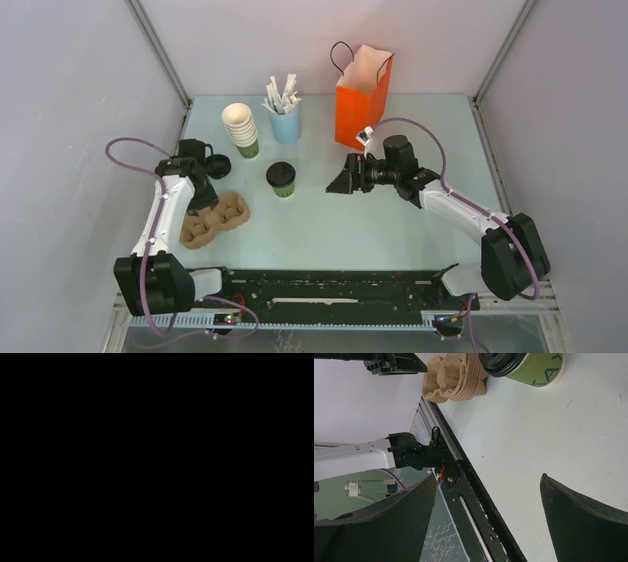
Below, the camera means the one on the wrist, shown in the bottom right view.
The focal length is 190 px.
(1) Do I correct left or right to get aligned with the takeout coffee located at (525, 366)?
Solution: right
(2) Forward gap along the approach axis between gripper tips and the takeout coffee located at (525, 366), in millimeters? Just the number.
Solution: 159
